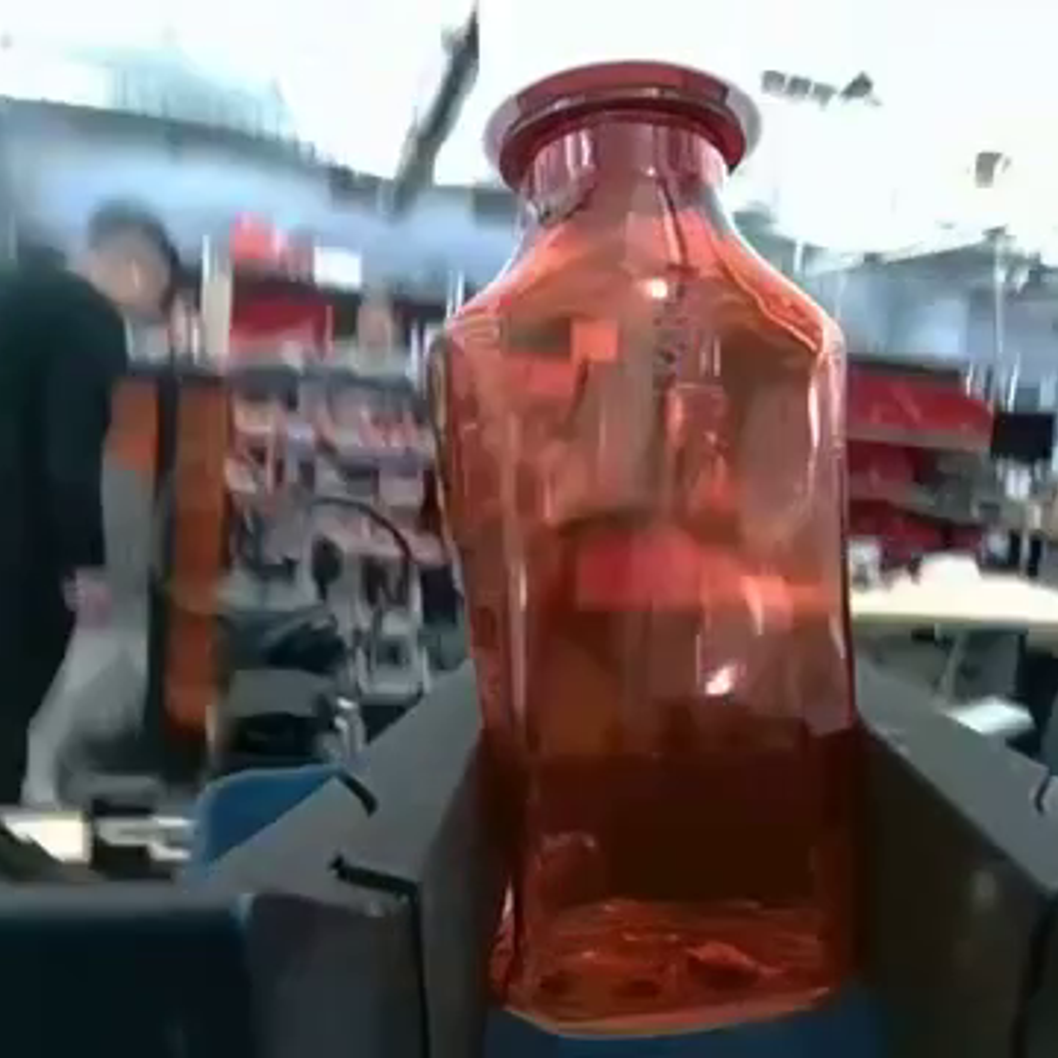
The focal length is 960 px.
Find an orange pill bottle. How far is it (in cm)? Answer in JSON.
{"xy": [642, 530], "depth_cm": 8.3}
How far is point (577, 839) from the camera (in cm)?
8.2
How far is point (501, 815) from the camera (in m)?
0.09
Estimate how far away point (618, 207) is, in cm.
9.2
